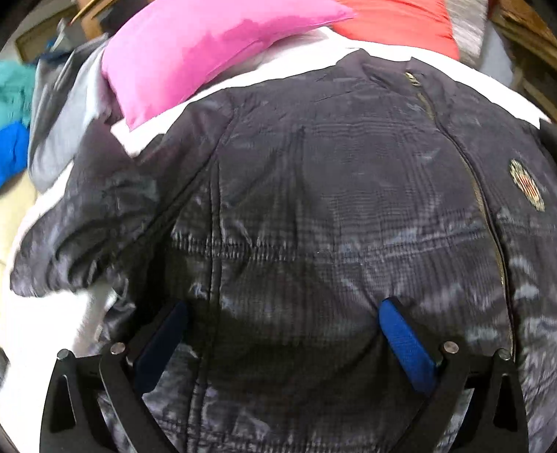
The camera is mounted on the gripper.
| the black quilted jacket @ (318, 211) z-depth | 5 in |
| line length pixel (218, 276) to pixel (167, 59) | 11 in |
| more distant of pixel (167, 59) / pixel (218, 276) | Pixel (167, 59) |
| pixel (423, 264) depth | 4 in |
